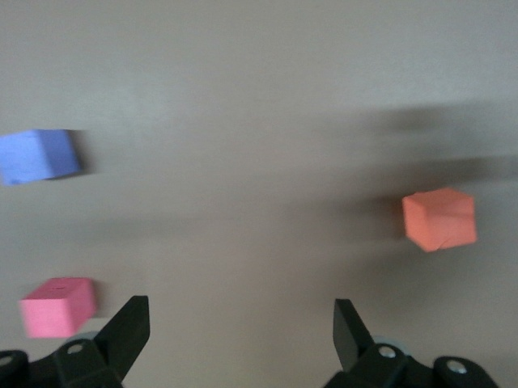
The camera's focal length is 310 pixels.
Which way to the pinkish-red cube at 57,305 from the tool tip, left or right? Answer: For the pinkish-red cube at 57,305, it's left.
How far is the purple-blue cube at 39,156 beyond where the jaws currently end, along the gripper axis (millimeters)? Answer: Estimated 218mm.
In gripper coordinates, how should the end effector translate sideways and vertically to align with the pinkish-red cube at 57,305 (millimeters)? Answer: Shift 265mm to the left and 107mm down.
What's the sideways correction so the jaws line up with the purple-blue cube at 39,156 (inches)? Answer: Probably 10.1in to the left.
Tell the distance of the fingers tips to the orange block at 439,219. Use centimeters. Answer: The gap is 31.8cm.
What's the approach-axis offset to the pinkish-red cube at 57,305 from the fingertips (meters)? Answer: Around 0.247m to go.
